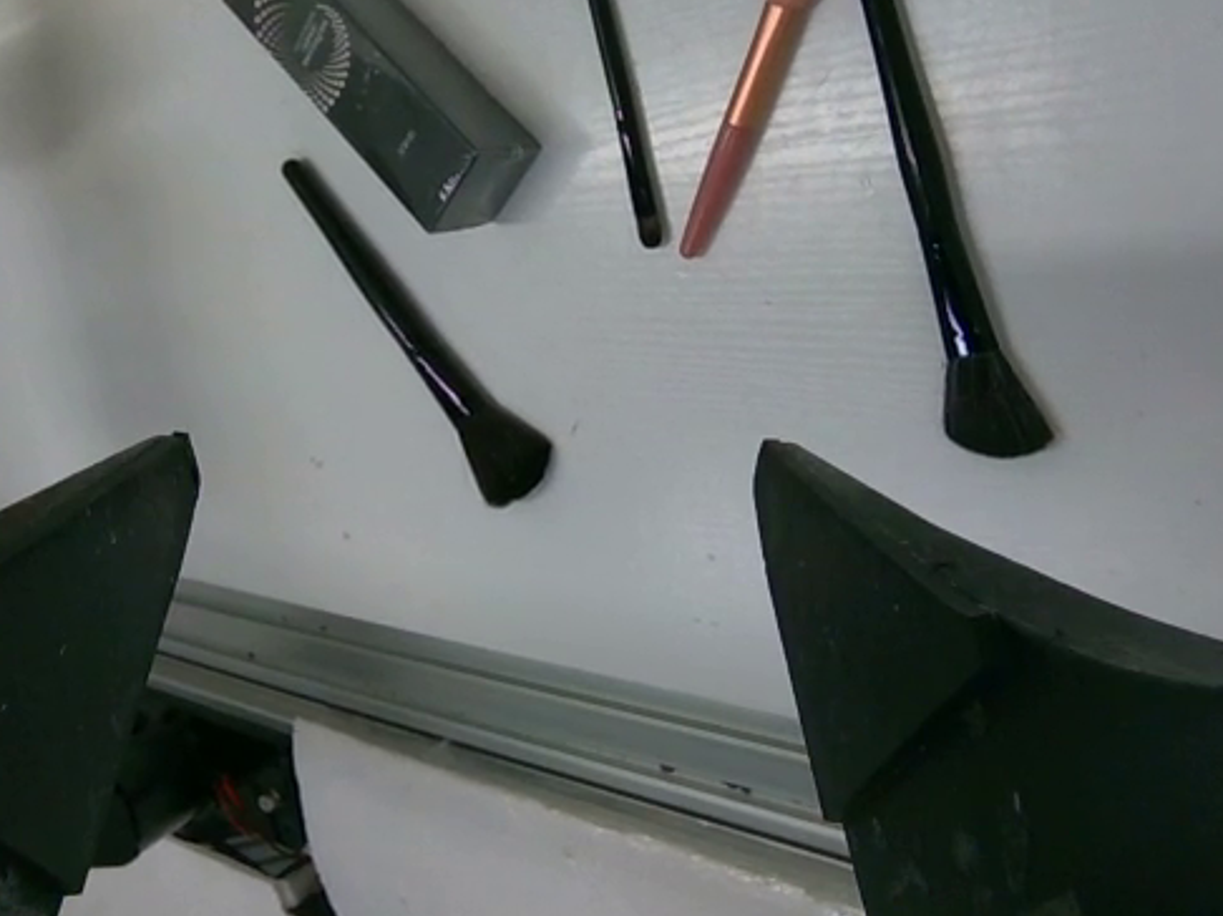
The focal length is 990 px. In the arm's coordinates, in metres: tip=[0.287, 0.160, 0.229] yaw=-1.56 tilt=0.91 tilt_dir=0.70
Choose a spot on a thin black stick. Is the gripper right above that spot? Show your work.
Thin black stick: at (600, 1)
Going straight down, the gripper lands at: (913, 287)
Error right in the picture: about -0.113 m
Error up in the picture: about 0.092 m
Picture right, in the arm's axes = (cos(yaw), sin(yaw)) = (cos(-1.56), sin(-1.56)) = (0.011, -1.000)
Picture up, in the arm's axes = (-sin(yaw), cos(yaw)) = (1.000, 0.011)
Move = error right * picture right + error up * picture up = -0.113 * (0.011, -1.000) + 0.092 * (1.000, 0.011) = (0.091, 0.114) m
New position = tip + move = (0.287, 0.160) + (0.091, 0.114) = (0.378, 0.274) m
Distance to move = sqrt(0.091^2 + 0.114^2) = 0.146 m
Lined up (within 0.02 m)? 0.146 >= 0.02, so no
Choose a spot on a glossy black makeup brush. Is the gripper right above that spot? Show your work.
Glossy black makeup brush: at (512, 454)
Going straight down, the gripper lands at: (913, 287)
Error right in the picture: about -0.151 m
Error up in the picture: about -0.084 m
Picture right, in the arm's axes = (cos(yaw), sin(yaw)) = (cos(-1.56), sin(-1.56)) = (0.011, -1.000)
Picture up, in the arm's axes = (-sin(yaw), cos(yaw)) = (1.000, 0.011)
Move = error right * picture right + error up * picture up = -0.151 * (0.011, -1.000) + (-0.084) * (1.000, 0.011) = (-0.086, 0.150) m
New position = tip + move = (0.287, 0.160) + (-0.086, 0.150) = (0.201, 0.310) m
Distance to move = sqrt((-0.086)^2 + 0.150^2) = 0.173 m
Lined up (within 0.02 m)? 0.173 >= 0.02, so no
